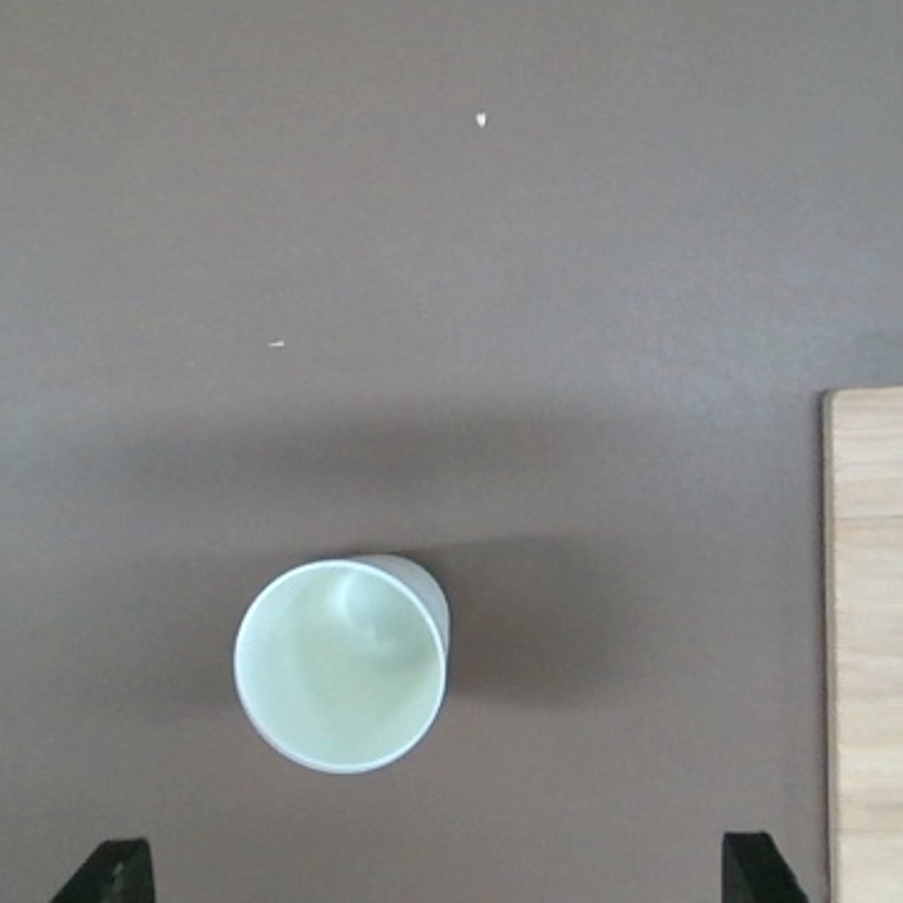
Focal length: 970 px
**Question:** fingertips to the cup located at column 342, row 643, forward component along the gripper's pointing direction only in inches?
**Answer:** Approximately 9.6 inches.

**Question:** gripper to the cup located at column 342, row 643: go left or go right?
**Answer:** Left.

